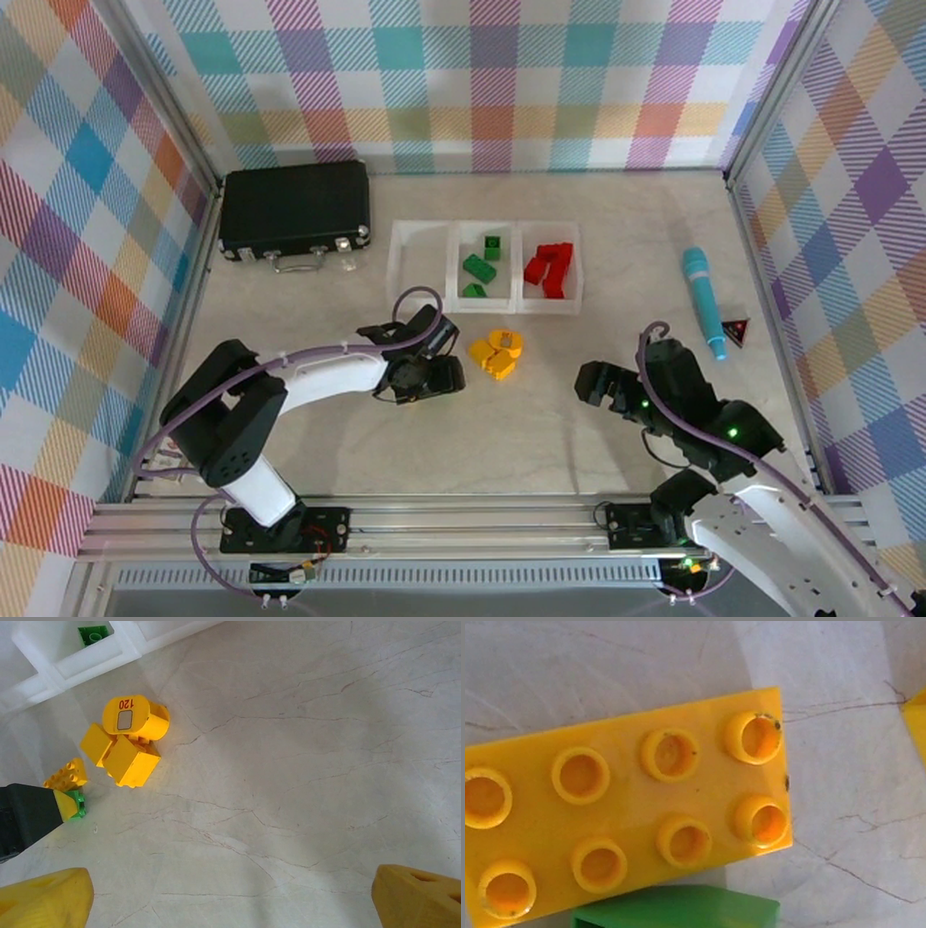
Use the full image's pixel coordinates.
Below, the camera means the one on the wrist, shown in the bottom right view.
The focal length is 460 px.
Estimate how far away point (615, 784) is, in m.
0.078
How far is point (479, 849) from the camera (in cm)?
7.5
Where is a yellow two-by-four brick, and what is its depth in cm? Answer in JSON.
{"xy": [611, 812], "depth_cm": 7.8}
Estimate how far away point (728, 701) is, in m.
0.082
